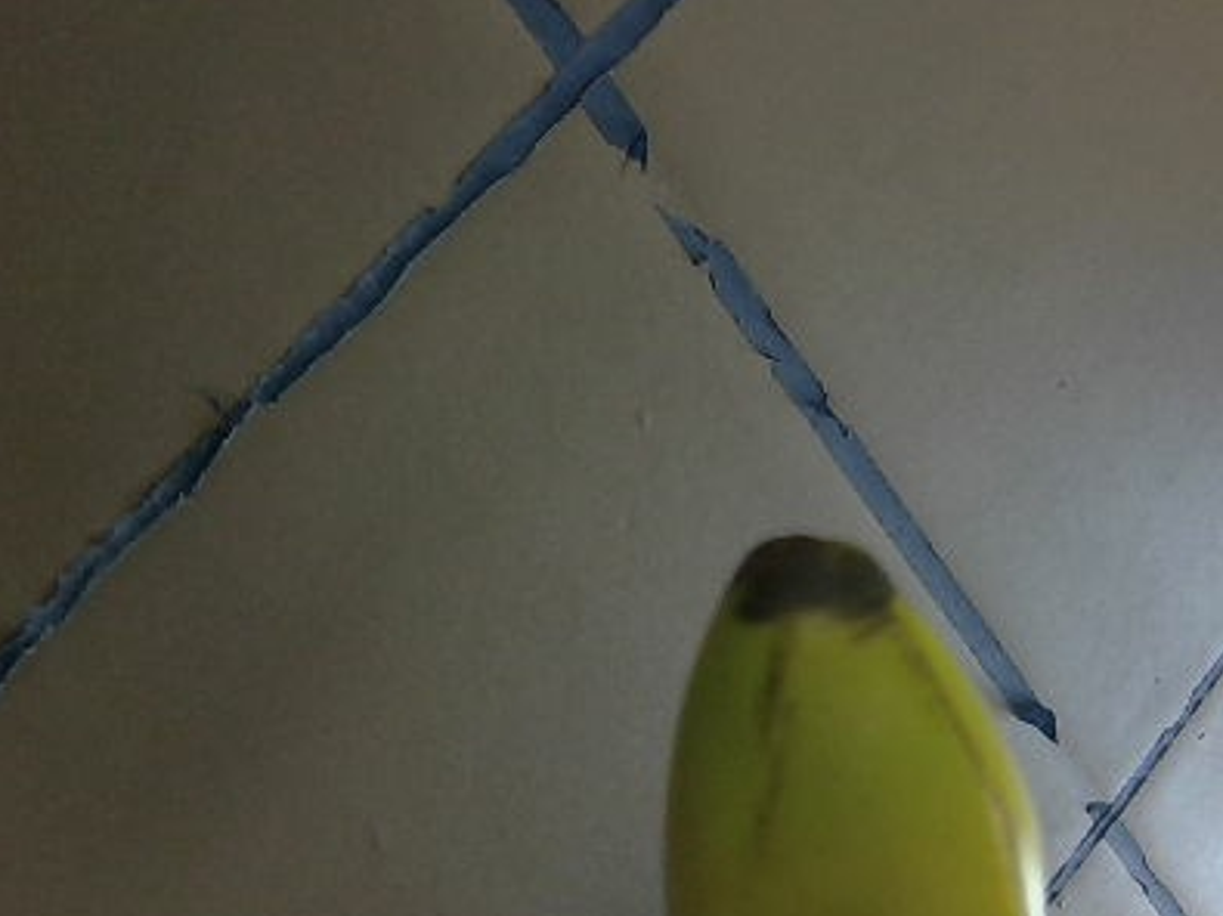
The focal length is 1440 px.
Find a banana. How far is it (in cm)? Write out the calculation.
Location: (853, 877)
Opposite edges: (667, 861), (1038, 861)
Apparent size = 1038 − 667 = 371 px
True size ≈ 3.7 cm
Distance = focal length × true size ÷ apparent size = 1440 × 3.7 ÷ 371 = 14.4 cm
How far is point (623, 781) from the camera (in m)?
0.409
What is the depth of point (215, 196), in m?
0.288
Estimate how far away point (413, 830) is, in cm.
36.9
